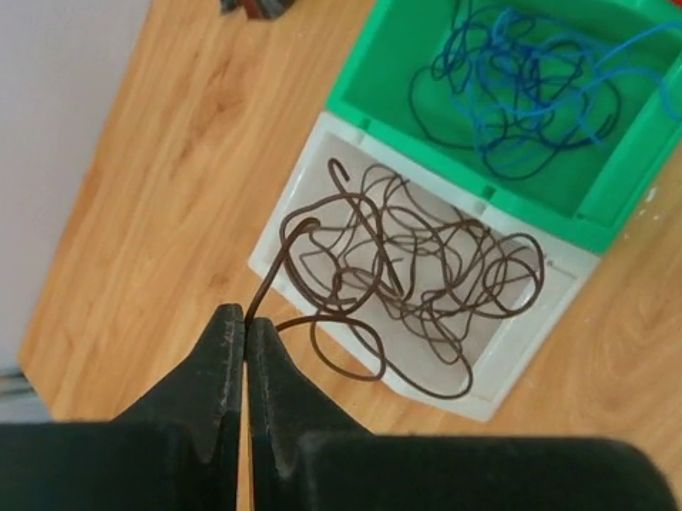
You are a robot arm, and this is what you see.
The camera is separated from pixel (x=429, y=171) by thirty-six centimetres.
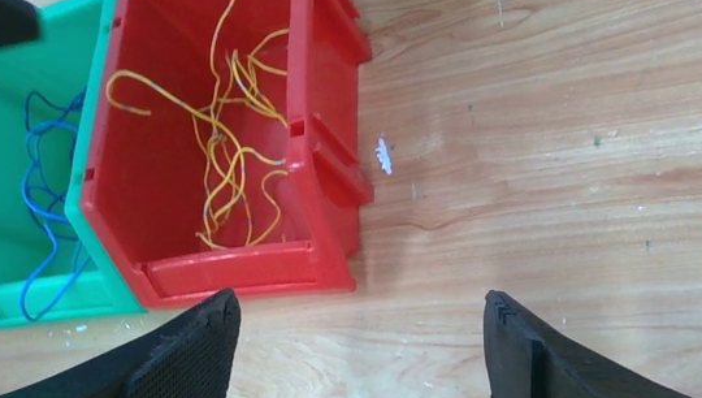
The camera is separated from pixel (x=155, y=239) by thirty centimetres.
